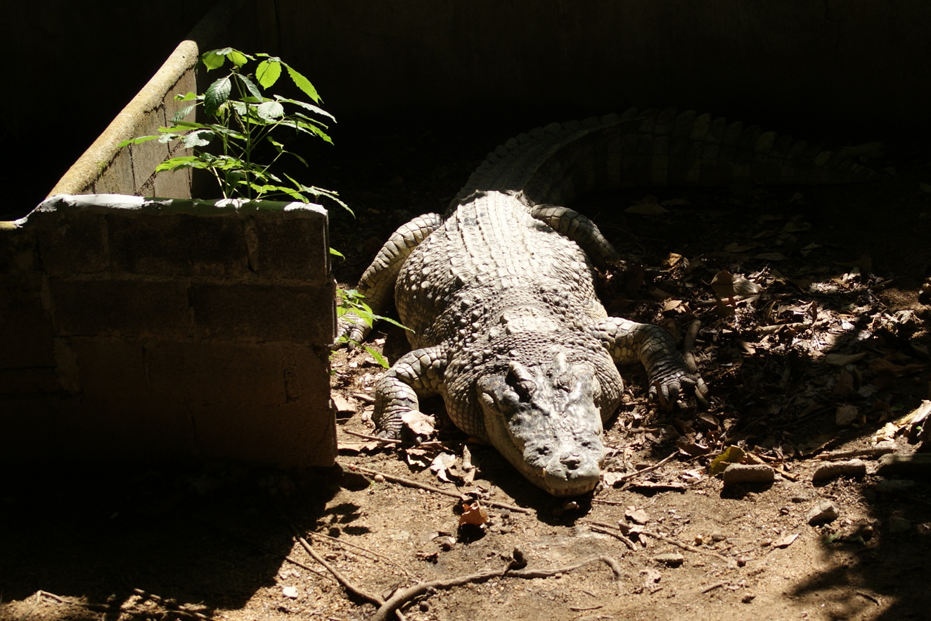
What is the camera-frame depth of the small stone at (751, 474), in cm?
401.6
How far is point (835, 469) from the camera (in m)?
3.854
